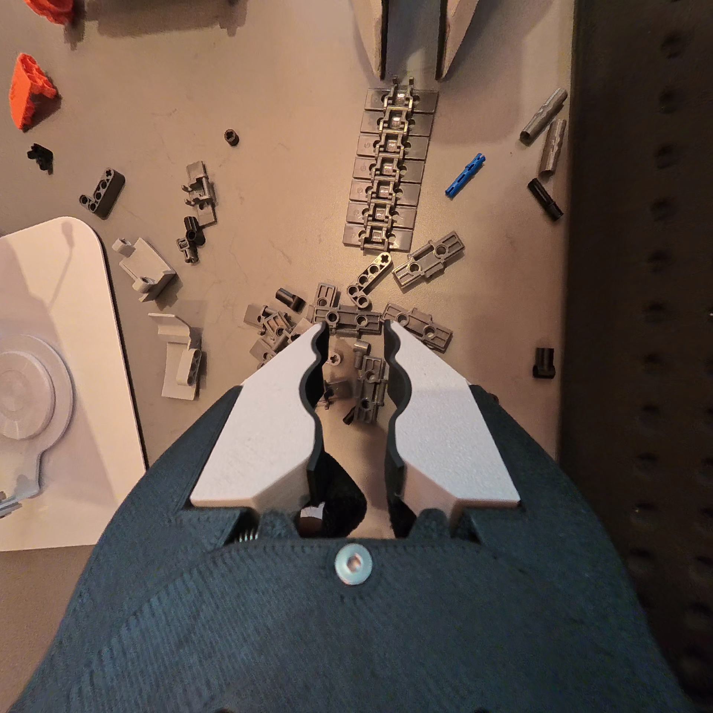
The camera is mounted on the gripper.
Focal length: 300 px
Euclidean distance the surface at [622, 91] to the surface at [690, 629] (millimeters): 235
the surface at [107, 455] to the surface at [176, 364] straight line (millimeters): 85
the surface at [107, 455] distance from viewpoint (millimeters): 206
